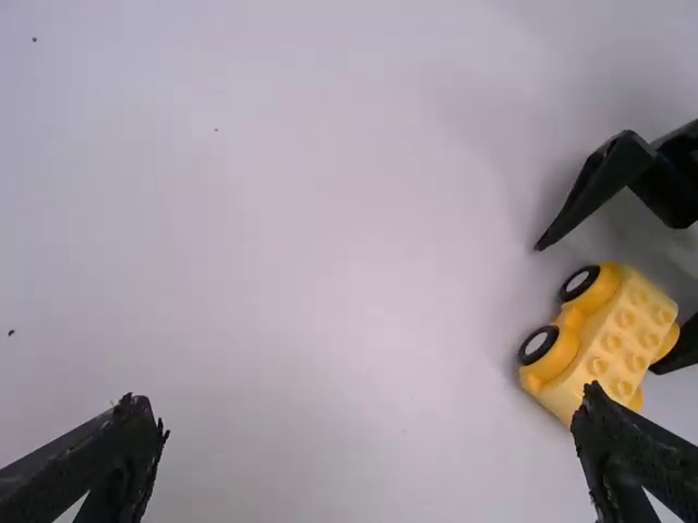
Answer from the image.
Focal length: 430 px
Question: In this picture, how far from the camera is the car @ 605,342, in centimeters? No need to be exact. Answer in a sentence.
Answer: The estimated depth of the car @ 605,342 from the camera is 22 cm.

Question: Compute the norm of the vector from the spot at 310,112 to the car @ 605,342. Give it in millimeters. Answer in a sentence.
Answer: From the spot at 310,112 to the car @ 605,342 it is 214 mm.

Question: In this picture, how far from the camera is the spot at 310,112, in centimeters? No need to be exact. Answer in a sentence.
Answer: The spot at 310,112 is at a depth of 27 cm.

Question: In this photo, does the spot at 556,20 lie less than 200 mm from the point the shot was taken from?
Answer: No.

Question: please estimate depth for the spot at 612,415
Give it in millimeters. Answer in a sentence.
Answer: From the lens, the spot at 612,415 is about 81 mm away.

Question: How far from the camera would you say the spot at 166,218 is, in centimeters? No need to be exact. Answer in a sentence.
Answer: The depth of the spot at 166,218 is 24 cm.

